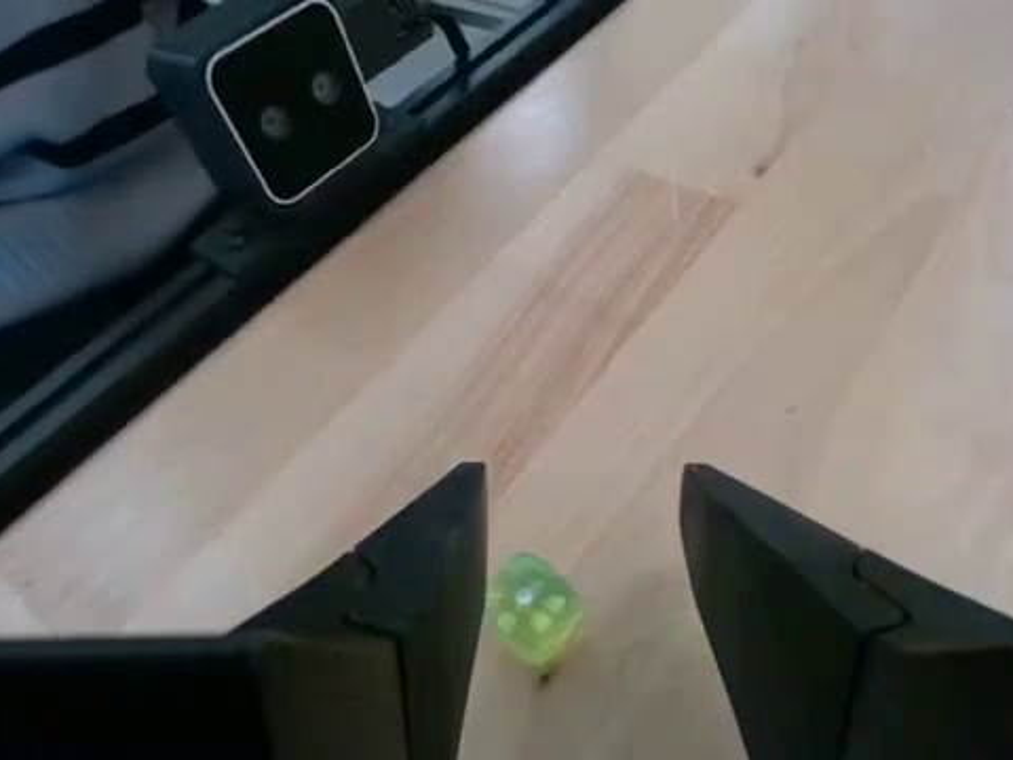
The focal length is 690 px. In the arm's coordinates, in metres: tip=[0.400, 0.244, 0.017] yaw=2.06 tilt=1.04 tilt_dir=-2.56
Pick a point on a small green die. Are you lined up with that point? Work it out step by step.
Small green die: at (532, 613)
Going straight down, the gripper lands at: (606, 568)
Gap right in the picture ~ -0.013 m
Gap up in the picture ~ -0.010 m
Picture right, in the arm's axes = (cos(yaw), sin(yaw)) = (cos(2.06), sin(2.06)) = (-0.470, 0.883)
Picture up, in the arm's axes = (-sin(yaw), cos(yaw)) = (-0.883, -0.470)
Move = gap right * picture right + gap up * picture up = -0.013 * (-0.470, 0.883) + (-0.010) * (-0.883, -0.470) = (0.015, -0.007) m
Target = tip + move = (0.400, 0.244) + (0.015, -0.007) = (0.415, 0.237) m
Distance to move = sqrt(0.015**2 + (-0.007)**2) = 0.017 m
Lined up (within 0.02 m)? 0.017 < 0.02, so yes
